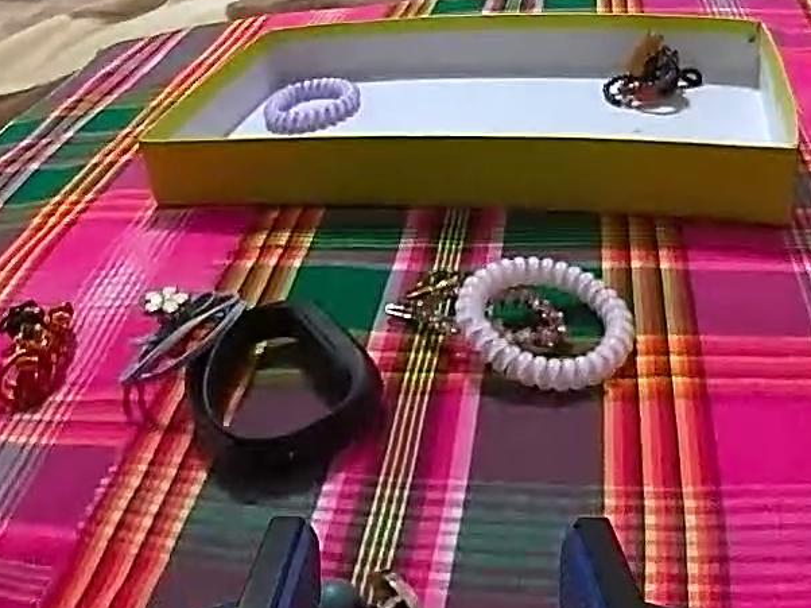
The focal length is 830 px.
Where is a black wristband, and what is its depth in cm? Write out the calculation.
Position in the image: (330, 357)
Endpoints: (216, 455), (344, 330)
Size in pixels = √((344 - 216)² + (455 - 330)²) = 179 px
True size ≈ 5.3 cm
Depth = focal length × true size / size in pixels = 830 × 5.3 / 179 = 24.6 cm
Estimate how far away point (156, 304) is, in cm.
28.1
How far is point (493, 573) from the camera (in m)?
0.196
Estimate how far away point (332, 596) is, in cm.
18.6
